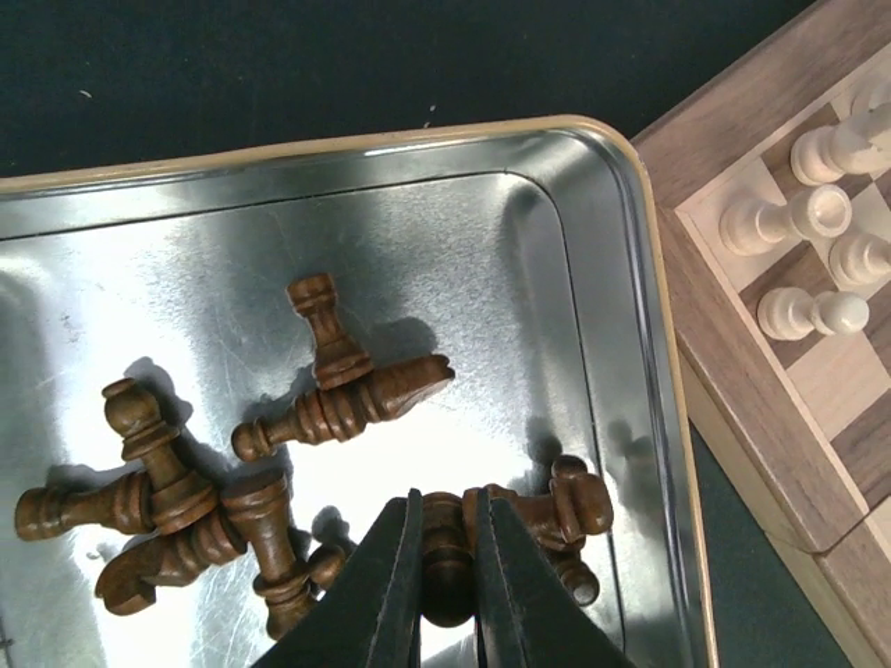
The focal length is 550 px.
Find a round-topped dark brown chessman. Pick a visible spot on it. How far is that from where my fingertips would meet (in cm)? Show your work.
Where the fingertips would meet: pixel (451, 526), depth ≈ 9.6 cm
Round-topped dark brown chessman: pixel (184, 497), depth ≈ 14.6 cm
Forward = object depth − fingertip depth = 14.6 − 9.6 = 5.0 cm
Right of the fingertips ≈ -7.1 cm
Down from the fingertips ≈ 1.0 cm
Straight-line distance = √(forward² + right² + down²) = √(5.0² + (-7.1)² + 1.0²) = 8.7 cm
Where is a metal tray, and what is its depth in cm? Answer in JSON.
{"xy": [490, 247], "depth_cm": 17.3}
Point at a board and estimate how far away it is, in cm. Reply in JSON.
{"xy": [790, 414], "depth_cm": 17.2}
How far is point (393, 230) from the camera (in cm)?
16.7
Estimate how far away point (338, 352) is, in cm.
15.2
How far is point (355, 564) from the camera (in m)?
0.07
